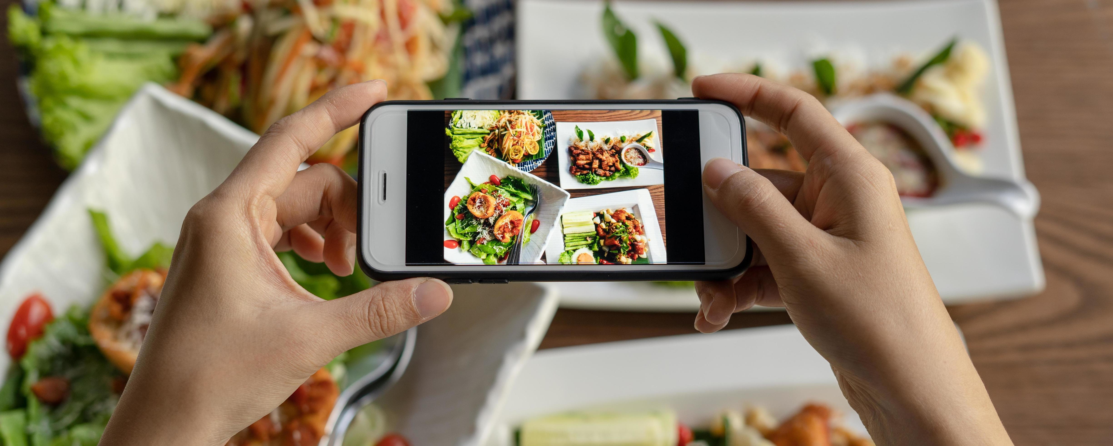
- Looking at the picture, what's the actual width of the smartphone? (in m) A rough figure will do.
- 0.06 m
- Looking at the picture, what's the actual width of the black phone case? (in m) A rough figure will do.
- 0.06 m
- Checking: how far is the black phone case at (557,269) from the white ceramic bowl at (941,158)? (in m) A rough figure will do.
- 0.32 m
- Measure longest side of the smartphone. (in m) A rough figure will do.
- 0.14 m
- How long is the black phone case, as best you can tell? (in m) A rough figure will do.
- 0.14 m
